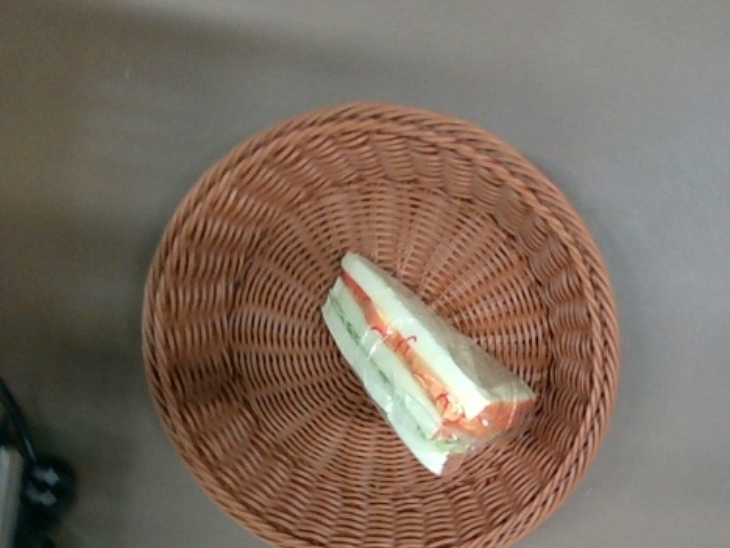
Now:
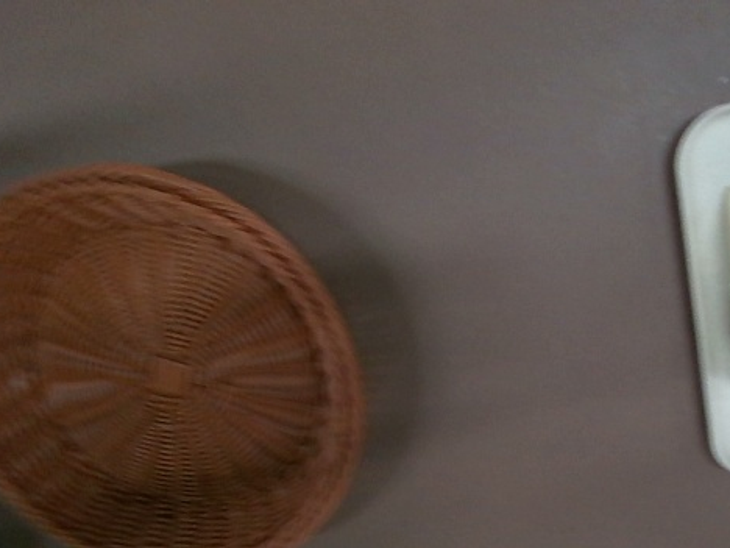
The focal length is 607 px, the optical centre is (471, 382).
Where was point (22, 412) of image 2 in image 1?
[208, 323]
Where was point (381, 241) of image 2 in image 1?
[651, 300]
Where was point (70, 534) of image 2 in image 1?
[207, 471]
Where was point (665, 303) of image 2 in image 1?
out of view
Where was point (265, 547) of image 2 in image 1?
out of view
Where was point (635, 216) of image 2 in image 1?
out of view
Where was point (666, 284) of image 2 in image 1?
out of view
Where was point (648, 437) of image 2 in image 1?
out of view
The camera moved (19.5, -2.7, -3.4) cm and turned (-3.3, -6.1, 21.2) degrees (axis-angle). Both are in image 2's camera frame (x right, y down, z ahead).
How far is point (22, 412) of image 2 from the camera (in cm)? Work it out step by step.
In image 1: (208, 323)
Lens distortion: small
Corrected for the turn = (208, 323) rotated by (3.3, 6.1, -21.2) degrees = (270, 376)
Parallax in x = 270 - 22 = 248 px
Pixels from centre = 270 - 471 = -201 px
Depth = (focal length * move right - pixels from centre * move ahead) / parallax = (607 * 19.5 - (-201) * (-3.4)) / 248 = (11836.5 - 683.4) / 248 = 11153.1 / 248 = 45.0 cm
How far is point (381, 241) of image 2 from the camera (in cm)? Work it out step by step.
In image 1: (651, 300)
Lens distortion: small
Corrected for the turn = (651, 300) rotated by (3.3, 6.1, -21.2) degrees = (674, 186)
Parallax in x = 674 - 381 = 293 px
Pixels from centre = 674 - 471 = 203 px
Depth = (focal length * move right - pixels from centre * move ahead) / parallax = (607 * 19.5 - 203 * (-3.4)) / 293 = (11836.5 - (-690.2)) / 293 = 12526.7 / 293 = 42.8 cm
